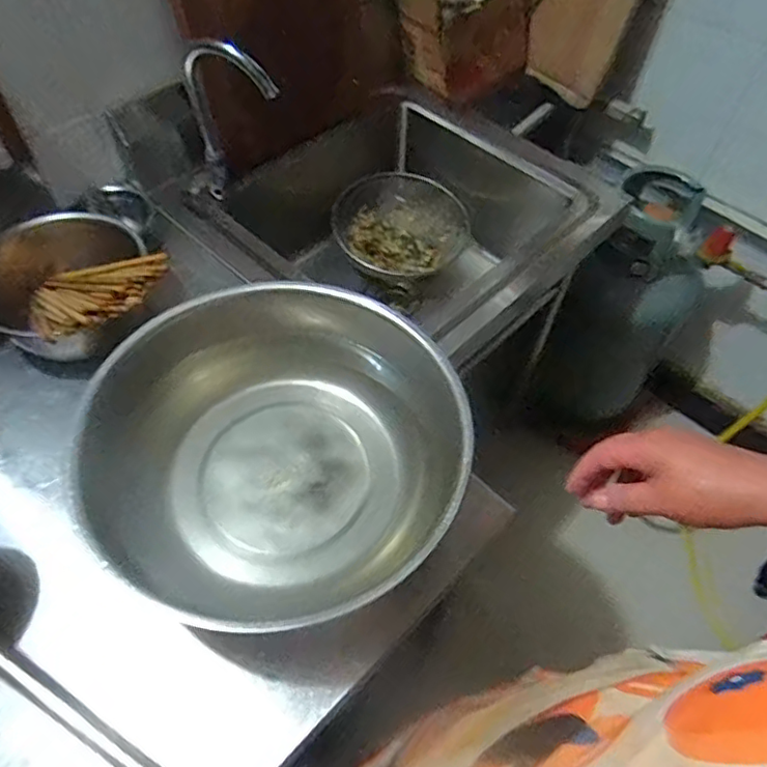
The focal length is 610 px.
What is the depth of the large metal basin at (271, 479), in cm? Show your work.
Edge pixels: (71, 456), (474, 456)
True span ≈ 41.7 cm
Span in pixels = 474 − 71 = 403 px
Distance = focal length × true span ÷ span in pixels = 610 × 41.7 ÷ 403 = 63.1 cm
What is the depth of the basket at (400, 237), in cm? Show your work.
Edge pixels: (331, 228), (470, 228)
True span ≈ 27.6 cm
Span in pixels = 470 − 331 = 139 px
Distance = focal length × true span ÷ span in pixels = 610 × 27.6 ÷ 139 = 121.1 cm
